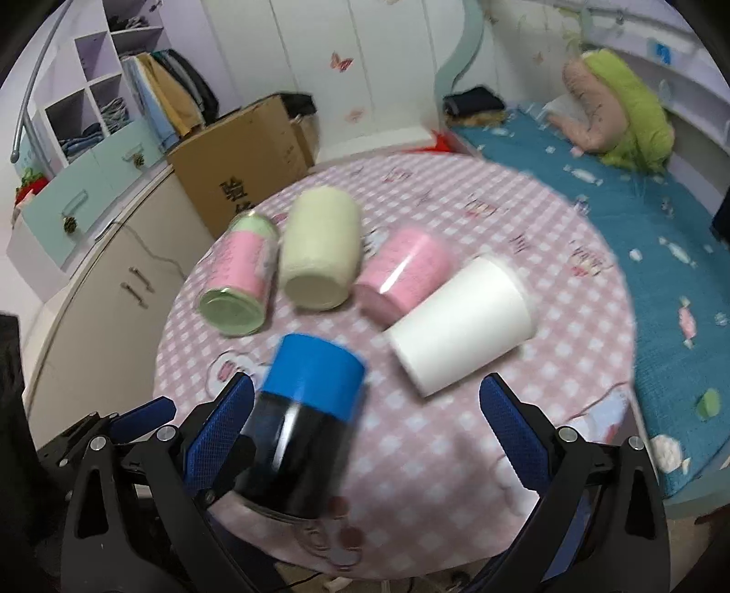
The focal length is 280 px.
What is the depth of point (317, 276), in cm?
22.4
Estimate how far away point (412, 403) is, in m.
0.191
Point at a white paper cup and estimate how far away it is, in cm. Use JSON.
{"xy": [482, 314], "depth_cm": 15.9}
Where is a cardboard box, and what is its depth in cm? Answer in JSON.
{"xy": [305, 126], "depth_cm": 123.9}
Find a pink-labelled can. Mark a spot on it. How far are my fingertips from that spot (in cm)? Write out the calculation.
Where the fingertips would meet: pixel (366, 374), depth ≈ 12.9 cm
Pink-labelled can: pixel (411, 264), depth ≈ 20.6 cm
Ahead = object depth − fingertip depth = 20.6 − 12.9 = 7.7 cm
Right of the fingertips ≈ 3.4 cm
Down from the fingertips ≈ -6.0 cm
Straight-line distance = √(ahead² + right² + down²) = √(7.7² + 3.4² + (-6.0)²) = 10.3 cm
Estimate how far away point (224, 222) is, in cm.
109.7
